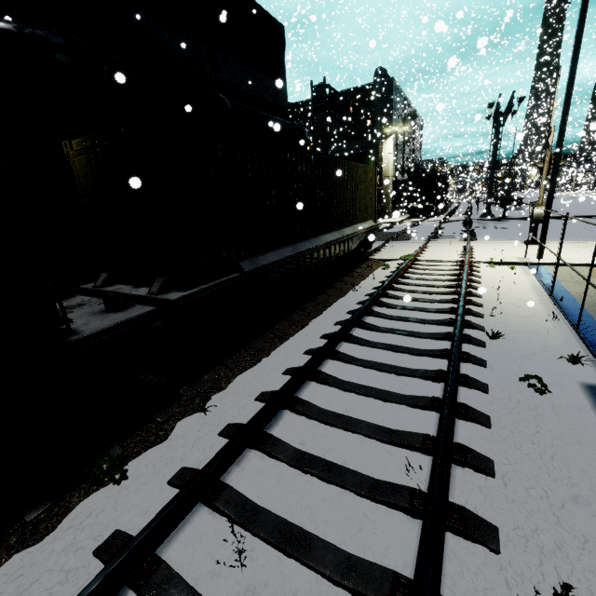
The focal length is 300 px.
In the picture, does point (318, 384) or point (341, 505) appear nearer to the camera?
point (341, 505)

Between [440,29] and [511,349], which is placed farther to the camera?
[511,349]

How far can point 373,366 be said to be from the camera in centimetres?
509

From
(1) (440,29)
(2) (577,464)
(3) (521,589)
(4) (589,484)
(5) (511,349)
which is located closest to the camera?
(3) (521,589)

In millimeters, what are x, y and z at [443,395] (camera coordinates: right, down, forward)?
(2014, 1345, 4117)

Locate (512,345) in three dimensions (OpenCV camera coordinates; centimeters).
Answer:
(411, 90, 570)

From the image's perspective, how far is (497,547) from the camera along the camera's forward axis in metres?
2.41

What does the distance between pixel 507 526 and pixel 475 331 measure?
13.9 feet

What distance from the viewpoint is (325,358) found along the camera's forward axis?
530 centimetres

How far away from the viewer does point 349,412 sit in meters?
4.14

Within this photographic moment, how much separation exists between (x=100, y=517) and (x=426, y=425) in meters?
3.72

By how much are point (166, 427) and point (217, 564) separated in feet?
7.02

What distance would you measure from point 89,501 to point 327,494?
8.36 ft

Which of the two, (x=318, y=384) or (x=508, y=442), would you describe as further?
(x=318, y=384)

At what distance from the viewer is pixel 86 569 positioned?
2484 millimetres

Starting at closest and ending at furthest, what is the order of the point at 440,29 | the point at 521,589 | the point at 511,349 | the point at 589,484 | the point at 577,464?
the point at 521,589
the point at 589,484
the point at 577,464
the point at 440,29
the point at 511,349

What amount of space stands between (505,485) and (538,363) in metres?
3.07

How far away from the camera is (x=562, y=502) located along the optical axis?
2.83m

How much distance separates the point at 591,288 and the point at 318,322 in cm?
787

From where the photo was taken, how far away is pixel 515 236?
19062mm

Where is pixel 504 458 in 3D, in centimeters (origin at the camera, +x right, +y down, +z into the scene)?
(224, 175, 324)

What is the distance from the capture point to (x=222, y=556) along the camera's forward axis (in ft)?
8.24

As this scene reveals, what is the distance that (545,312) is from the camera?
7.11 metres
